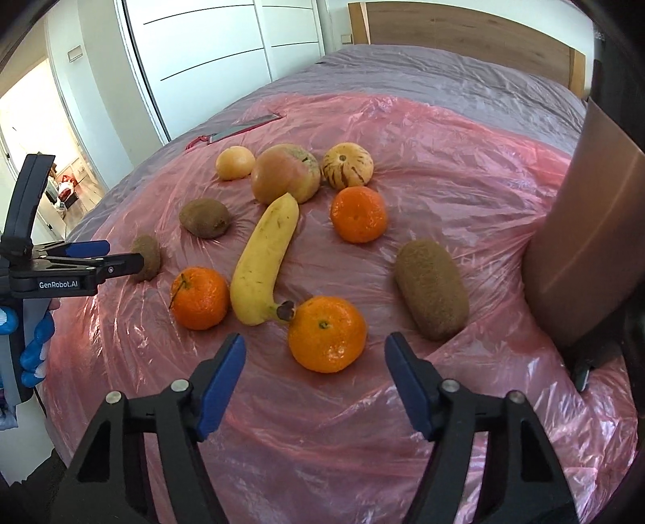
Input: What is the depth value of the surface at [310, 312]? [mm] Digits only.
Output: 134
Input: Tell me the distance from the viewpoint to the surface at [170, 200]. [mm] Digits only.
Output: 288
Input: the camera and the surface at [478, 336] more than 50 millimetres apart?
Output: Yes.
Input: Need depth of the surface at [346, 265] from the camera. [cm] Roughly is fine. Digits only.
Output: 18
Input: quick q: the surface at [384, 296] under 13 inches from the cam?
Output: Yes.
